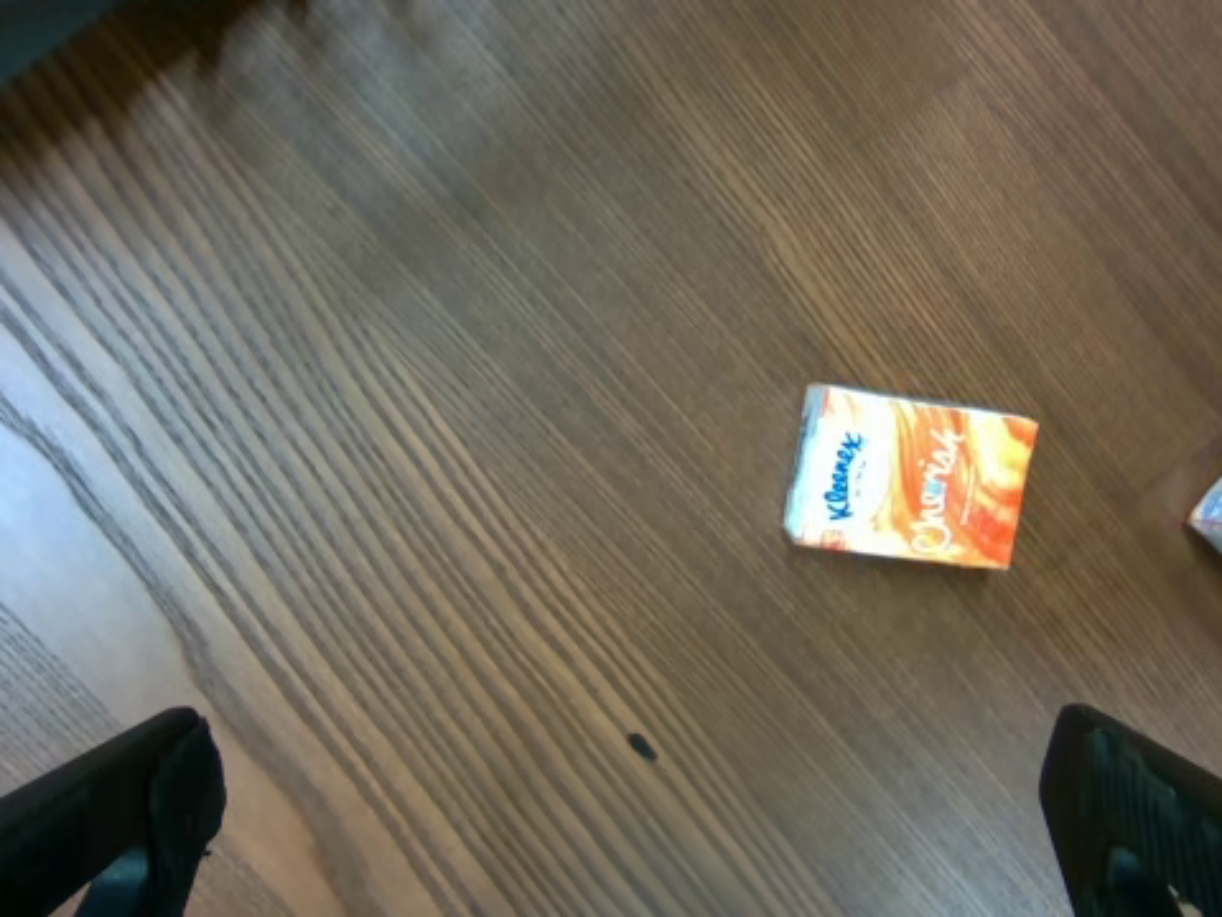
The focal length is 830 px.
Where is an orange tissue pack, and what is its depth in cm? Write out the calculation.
Position in the image: (912, 467)
Edge pixels: (798, 462), (1022, 498)
Size in the image = √((1022 − 798)² + (498 − 462)²) = 227 px
Actual size ≈ 7.3 cm
Distance = focal length × actual size ÷ size in the image = 830 × 7.3 ÷ 227 = 26.7 cm
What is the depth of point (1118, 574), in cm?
30.3
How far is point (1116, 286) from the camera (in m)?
0.297
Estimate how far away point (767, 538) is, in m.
0.291
